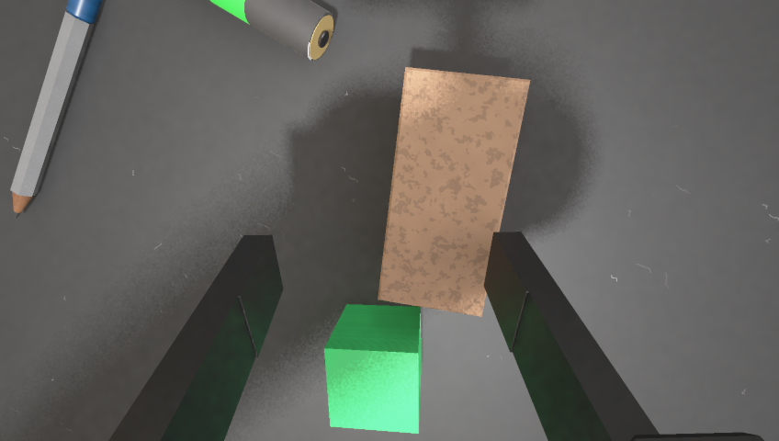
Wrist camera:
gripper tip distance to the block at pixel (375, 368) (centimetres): 4.8
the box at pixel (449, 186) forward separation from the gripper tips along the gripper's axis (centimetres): 1.5
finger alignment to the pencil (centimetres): 14.4 to the left; 3.6 up
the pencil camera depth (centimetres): 14.7
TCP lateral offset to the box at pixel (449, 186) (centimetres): 2.2 to the right
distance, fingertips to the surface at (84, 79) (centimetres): 16.2
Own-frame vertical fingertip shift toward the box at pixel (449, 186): up
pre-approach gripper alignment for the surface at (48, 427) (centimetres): 20.6 to the left; 14.9 down
